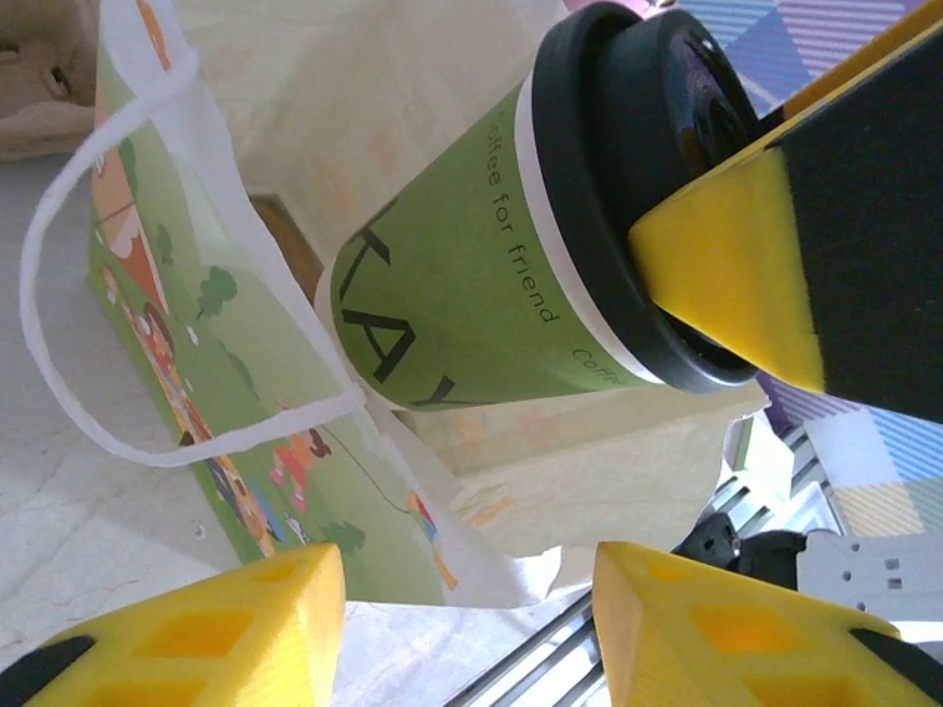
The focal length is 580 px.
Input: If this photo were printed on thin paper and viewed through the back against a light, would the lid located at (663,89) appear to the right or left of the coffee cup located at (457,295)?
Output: Left
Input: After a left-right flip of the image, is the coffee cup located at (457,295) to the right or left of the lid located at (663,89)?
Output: Right
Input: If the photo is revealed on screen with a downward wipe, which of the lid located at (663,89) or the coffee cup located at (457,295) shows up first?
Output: The lid
